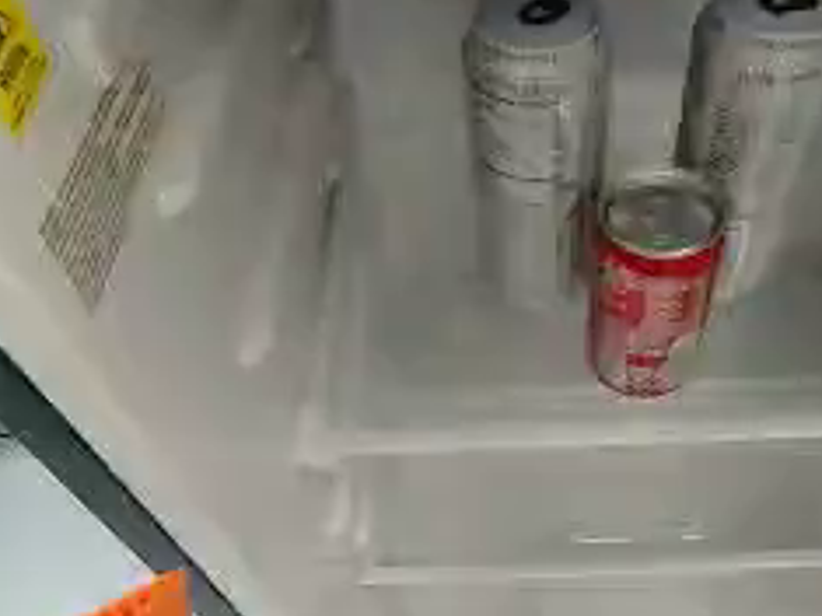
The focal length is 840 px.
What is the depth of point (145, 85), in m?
0.26
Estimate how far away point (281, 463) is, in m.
0.39
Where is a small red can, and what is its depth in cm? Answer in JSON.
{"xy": [662, 225], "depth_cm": 35.0}
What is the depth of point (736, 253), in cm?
41.7
